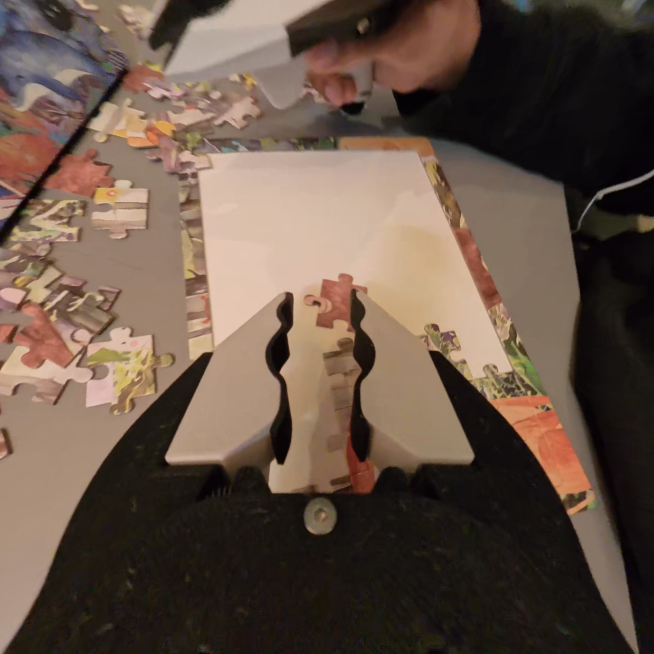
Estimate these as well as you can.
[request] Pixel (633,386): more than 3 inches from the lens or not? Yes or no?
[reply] yes
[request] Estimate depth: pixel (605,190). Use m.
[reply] It's about 0.267 metres away.
